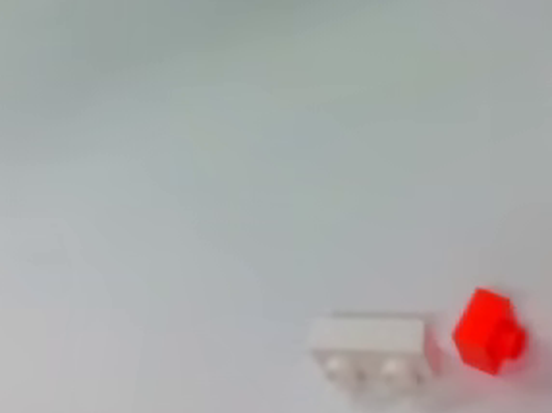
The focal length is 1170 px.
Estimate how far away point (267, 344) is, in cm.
33.7
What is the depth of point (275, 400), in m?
0.325
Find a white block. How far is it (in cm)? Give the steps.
Pixel: (373, 354)
Edges: (313, 355), (435, 355)
Span in the image = 435 − 313 = 122 px
Actual span ≈ 3.3 cm
Depth = focal length × actual span / span in the image = 1170 × 3.3 / 122 = 31.6 cm
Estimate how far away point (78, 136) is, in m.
0.423
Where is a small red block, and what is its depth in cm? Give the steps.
Pixel: (489, 338)
Edges: (475, 368), (509, 301)
Span in the image = √((509 − 475)² + (368 − 301)²) = 75 px
Actual span ≈ 1.9 cm
Depth = focal length × actual span / span in the image = 1170 × 1.9 / 75 = 29.6 cm
